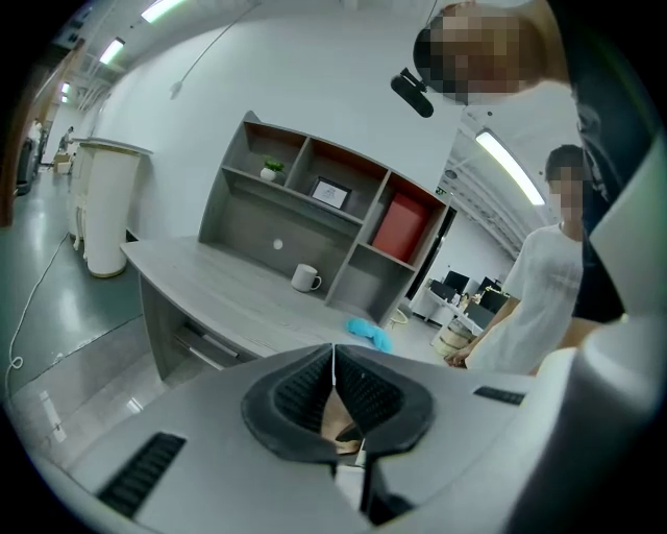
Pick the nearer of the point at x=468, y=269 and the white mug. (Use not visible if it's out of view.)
white mug

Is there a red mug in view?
No

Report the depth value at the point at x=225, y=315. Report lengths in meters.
0.32

